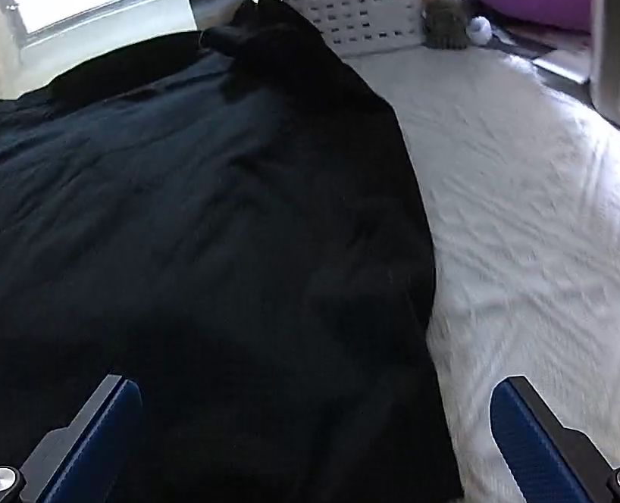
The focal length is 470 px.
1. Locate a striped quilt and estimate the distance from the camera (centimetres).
No striped quilt visible
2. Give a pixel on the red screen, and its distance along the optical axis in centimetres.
Red screen not visible
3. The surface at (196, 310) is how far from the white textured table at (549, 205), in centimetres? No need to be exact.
About 15 centimetres
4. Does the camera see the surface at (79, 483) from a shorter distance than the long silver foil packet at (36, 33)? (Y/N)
Not in frame
